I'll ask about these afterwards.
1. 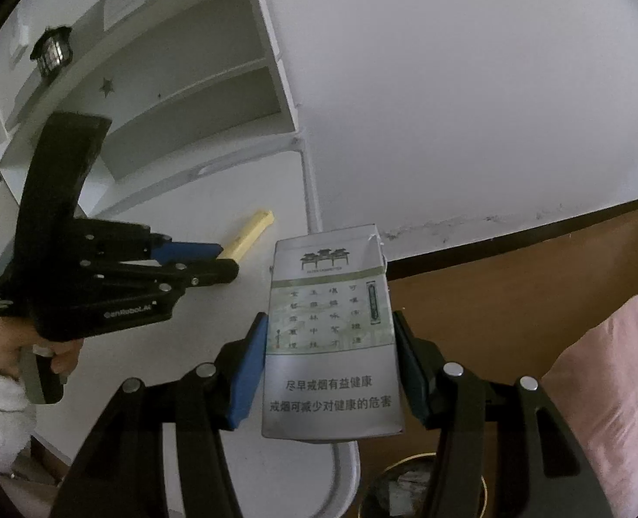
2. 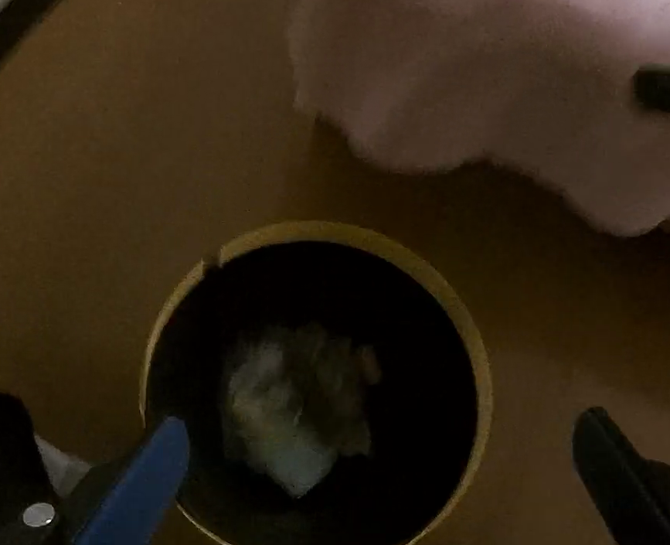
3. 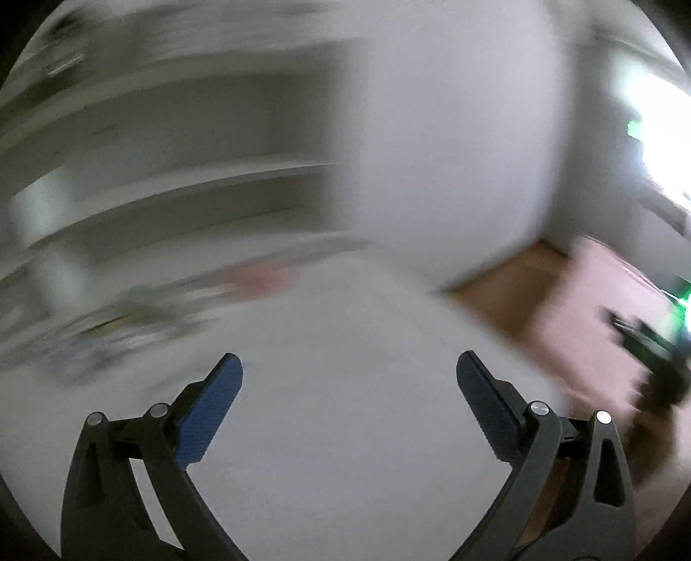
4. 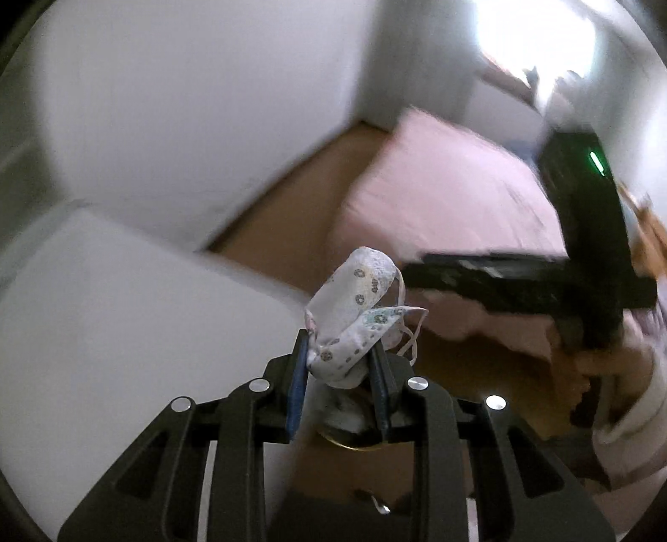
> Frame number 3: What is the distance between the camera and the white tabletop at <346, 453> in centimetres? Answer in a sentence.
I'd estimate 17.7 cm.
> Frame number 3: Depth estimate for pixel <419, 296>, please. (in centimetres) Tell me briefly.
Close to 34.9 cm.
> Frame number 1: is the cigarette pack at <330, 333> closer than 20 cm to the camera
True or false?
True.
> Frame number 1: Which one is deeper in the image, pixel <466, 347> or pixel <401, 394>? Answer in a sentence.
I think pixel <466, 347>.
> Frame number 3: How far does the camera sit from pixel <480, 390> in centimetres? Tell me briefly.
Depth: 8.2 cm.
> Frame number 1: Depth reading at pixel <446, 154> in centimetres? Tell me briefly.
Around 57.8 cm.
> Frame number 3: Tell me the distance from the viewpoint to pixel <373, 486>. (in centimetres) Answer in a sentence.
The depth is 15.5 cm.
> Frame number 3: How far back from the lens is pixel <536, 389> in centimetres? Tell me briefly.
Somewhere near 22.2 cm.
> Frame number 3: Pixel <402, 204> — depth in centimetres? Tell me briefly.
77.2 cm from the camera.
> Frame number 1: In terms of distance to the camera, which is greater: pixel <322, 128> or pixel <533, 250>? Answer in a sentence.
Pixel <533, 250> lies farther out.
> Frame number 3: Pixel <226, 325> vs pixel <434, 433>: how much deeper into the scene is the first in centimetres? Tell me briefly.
Roughly 8.0 cm farther from the camera.
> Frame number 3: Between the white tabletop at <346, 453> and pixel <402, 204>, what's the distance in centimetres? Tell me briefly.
About 72.3 cm.
